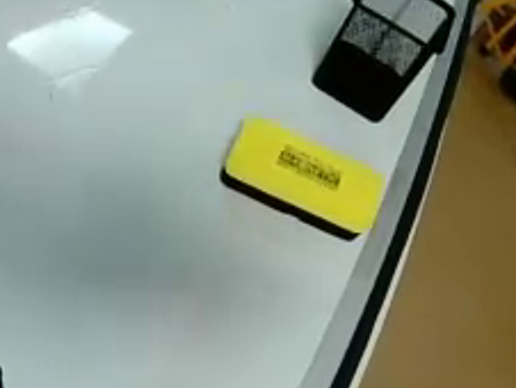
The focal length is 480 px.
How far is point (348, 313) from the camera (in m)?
0.32
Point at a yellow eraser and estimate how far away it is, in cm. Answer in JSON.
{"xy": [279, 167], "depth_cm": 32.8}
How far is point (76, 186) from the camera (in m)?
0.30
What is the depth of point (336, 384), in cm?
28.7
